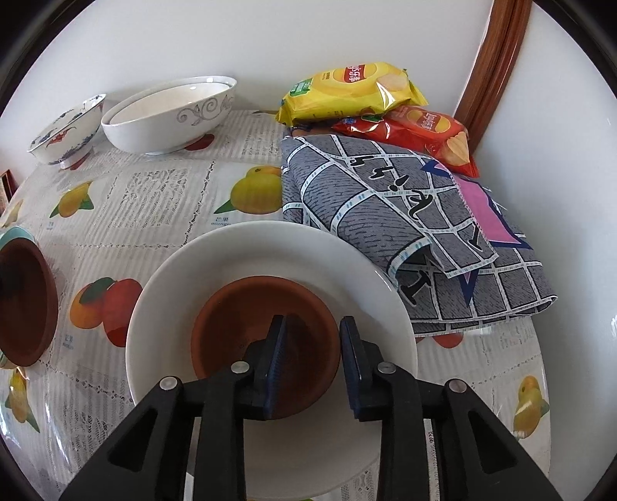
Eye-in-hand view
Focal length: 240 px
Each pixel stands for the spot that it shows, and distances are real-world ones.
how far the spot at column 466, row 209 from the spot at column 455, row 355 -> 13.6cm
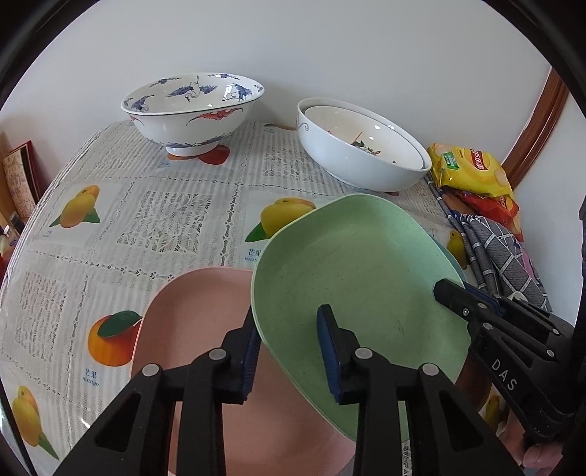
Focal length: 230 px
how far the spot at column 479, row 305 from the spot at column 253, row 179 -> 24.2cm
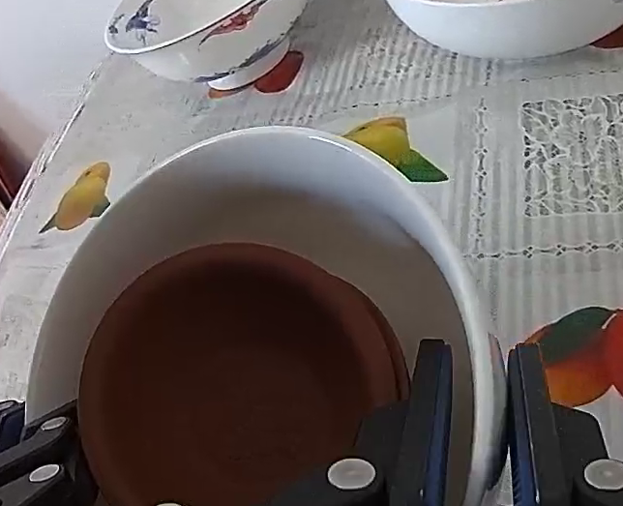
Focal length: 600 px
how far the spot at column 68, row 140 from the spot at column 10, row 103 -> 29.9cm
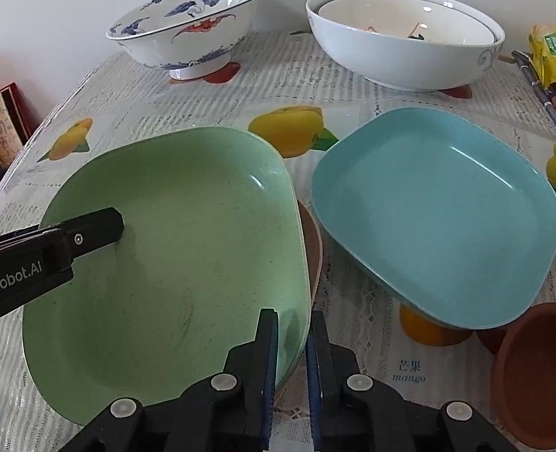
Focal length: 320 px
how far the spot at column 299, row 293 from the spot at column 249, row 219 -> 5.0cm
